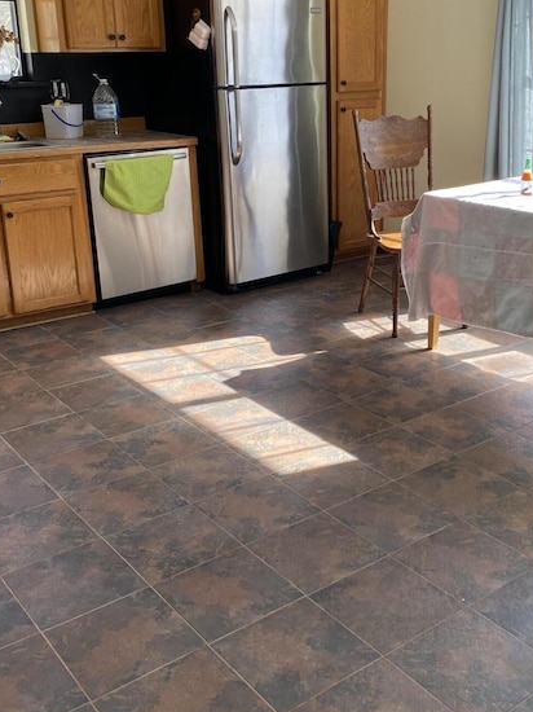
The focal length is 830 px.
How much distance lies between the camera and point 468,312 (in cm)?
341

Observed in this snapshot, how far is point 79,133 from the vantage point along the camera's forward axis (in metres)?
4.61

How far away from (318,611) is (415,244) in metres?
1.96

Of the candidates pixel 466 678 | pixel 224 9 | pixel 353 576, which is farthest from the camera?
pixel 224 9

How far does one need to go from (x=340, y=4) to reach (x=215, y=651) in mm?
4099

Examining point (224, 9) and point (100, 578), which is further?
point (224, 9)

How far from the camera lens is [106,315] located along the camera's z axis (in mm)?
4485

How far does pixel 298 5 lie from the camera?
4.57 meters

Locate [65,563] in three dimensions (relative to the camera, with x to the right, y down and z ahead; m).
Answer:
(-0.55, 0.57, 2.36)

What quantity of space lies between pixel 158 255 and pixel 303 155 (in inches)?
41.3

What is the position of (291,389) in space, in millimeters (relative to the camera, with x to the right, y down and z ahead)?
(106, 134, 3429)

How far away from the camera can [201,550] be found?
7.83 ft

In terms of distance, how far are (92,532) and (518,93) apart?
3251 mm

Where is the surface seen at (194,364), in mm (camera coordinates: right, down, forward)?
(-319, 35, 3750)

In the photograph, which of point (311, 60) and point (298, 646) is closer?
point (298, 646)

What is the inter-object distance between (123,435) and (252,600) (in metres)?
1.10

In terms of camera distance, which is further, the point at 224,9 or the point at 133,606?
the point at 224,9

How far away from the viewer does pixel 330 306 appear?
4514 millimetres

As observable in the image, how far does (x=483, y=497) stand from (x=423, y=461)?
0.95 ft

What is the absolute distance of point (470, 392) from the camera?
3.34m

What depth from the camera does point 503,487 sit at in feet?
8.64

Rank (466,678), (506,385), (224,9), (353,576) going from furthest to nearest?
(224,9) > (506,385) > (353,576) > (466,678)

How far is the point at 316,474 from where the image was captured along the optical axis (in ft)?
9.06
